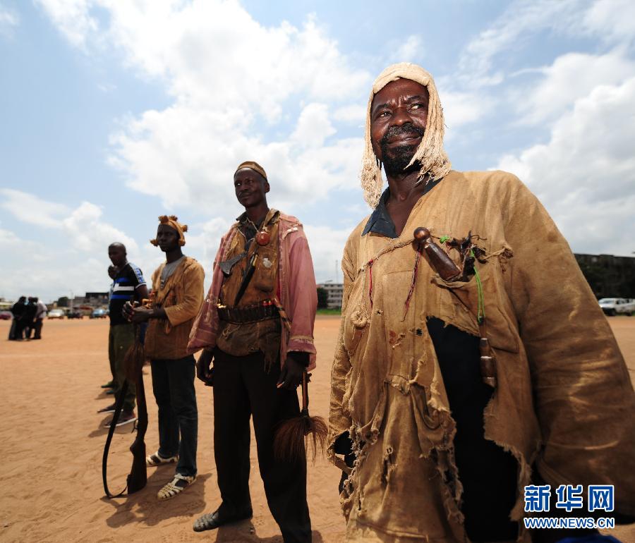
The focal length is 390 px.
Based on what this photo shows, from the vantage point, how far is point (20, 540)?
2.99 metres

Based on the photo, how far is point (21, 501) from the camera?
3.60m

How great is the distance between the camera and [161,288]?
405 centimetres

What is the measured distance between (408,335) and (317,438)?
5.19ft

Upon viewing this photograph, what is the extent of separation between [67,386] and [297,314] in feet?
25.9

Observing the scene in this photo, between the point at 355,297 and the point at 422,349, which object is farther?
the point at 355,297

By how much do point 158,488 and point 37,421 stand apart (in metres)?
3.59

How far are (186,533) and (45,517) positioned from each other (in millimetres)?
1368

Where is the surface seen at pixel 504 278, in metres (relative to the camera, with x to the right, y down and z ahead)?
(0.63, 0.02, 1.32)

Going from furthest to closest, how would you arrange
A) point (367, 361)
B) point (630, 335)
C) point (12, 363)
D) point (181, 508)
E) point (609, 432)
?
point (630, 335)
point (12, 363)
point (181, 508)
point (367, 361)
point (609, 432)

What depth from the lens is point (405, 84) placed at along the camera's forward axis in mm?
1622

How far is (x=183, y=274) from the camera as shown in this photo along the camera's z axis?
398 centimetres

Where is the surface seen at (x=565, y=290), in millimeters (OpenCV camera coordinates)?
(769, 60, 1206)

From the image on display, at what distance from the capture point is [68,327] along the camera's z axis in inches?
1223

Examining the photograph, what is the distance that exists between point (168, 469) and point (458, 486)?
154 inches

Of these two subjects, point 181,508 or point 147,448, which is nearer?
point 181,508

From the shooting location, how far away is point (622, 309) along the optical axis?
32.2 m

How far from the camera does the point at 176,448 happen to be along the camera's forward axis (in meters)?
4.47

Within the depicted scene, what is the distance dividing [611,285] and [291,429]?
59547 mm

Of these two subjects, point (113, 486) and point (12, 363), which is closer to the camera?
point (113, 486)

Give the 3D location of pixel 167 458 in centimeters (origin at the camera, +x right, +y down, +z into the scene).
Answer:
(-168, 210, 435)

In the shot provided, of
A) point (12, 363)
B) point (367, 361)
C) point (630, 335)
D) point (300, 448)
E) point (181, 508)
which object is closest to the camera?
point (367, 361)

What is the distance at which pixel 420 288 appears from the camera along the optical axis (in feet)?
4.49
